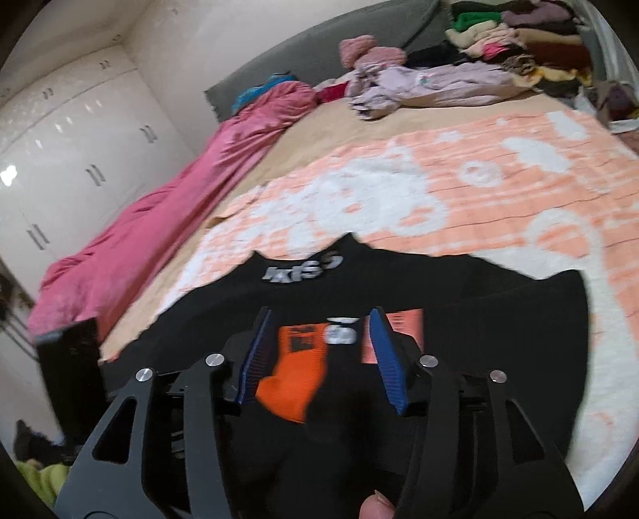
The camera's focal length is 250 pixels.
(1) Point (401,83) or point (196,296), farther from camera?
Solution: Point (401,83) is further away.
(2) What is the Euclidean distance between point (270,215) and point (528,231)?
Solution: About 41.9 cm.
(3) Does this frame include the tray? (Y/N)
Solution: N.
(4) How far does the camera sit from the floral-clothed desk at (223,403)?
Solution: No floral-clothed desk in view, so I can't say.
